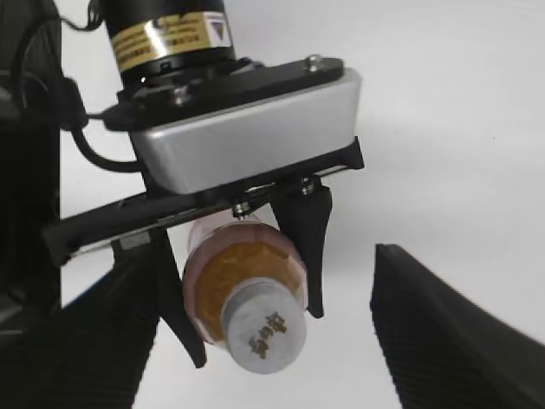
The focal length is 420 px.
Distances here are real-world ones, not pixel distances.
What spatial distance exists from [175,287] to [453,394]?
152 mm

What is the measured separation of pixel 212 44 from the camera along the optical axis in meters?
0.186

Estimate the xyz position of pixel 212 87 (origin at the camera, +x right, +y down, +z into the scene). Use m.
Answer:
(-0.019, -0.036, 0.131)

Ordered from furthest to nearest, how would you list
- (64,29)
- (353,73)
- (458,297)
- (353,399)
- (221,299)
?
(353,399), (64,29), (221,299), (353,73), (458,297)

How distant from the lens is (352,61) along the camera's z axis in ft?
1.223

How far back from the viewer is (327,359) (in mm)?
379

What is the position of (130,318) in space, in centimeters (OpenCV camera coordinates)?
(-3.2, 2.6, 9.7)

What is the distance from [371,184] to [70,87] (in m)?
0.254

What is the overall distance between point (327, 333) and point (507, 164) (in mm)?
227

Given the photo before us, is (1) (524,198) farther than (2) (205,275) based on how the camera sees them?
Yes

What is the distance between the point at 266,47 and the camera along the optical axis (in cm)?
36.2

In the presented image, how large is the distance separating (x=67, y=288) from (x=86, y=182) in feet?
0.284

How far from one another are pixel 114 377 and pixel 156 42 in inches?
5.42

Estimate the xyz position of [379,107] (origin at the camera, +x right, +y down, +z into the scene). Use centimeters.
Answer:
(9.5, -8.7, 37.8)

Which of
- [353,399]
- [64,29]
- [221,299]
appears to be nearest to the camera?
[221,299]

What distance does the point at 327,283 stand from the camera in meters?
0.377

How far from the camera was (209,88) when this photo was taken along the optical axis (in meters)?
0.130

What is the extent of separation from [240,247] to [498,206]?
0.302 metres

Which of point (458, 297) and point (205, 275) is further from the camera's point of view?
point (205, 275)

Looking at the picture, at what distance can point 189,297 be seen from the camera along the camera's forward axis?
0.200 metres

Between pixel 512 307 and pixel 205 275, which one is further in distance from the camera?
pixel 512 307

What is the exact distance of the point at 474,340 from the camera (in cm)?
7.5

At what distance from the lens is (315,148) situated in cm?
13.9
